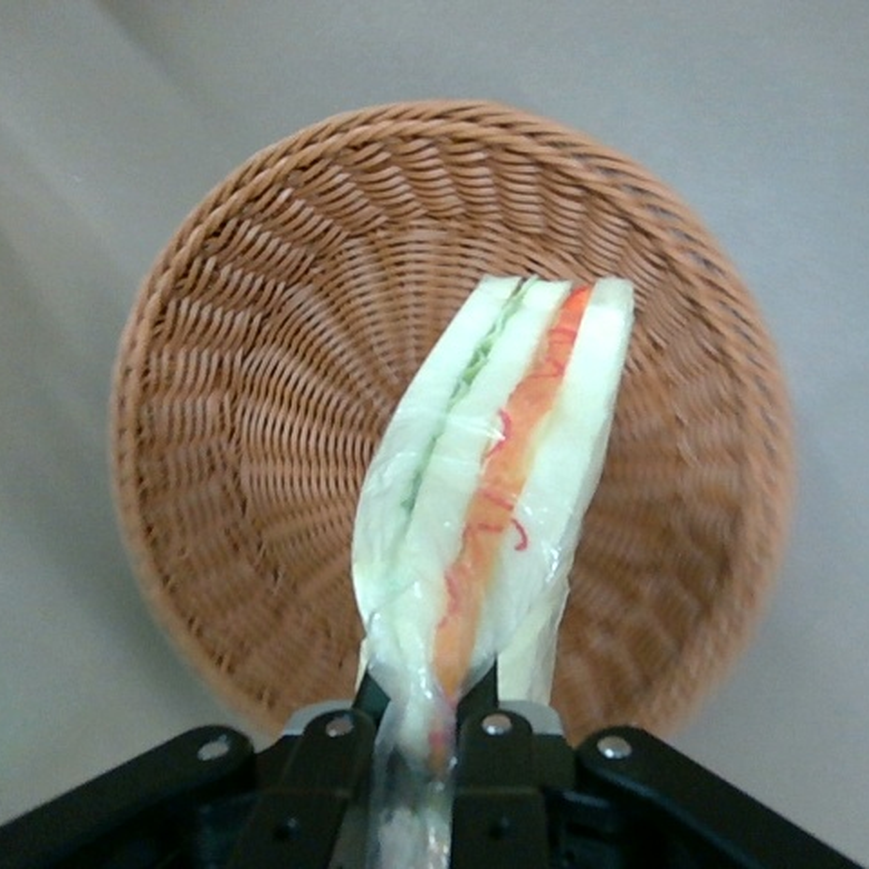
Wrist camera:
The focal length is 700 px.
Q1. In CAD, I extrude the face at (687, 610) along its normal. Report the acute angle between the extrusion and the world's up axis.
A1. 63°

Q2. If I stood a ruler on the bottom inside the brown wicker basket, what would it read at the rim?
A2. 0.043 m

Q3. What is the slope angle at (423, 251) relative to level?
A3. 1°

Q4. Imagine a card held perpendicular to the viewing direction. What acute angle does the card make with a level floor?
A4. 17°

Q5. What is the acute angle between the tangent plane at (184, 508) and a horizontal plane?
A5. 58°

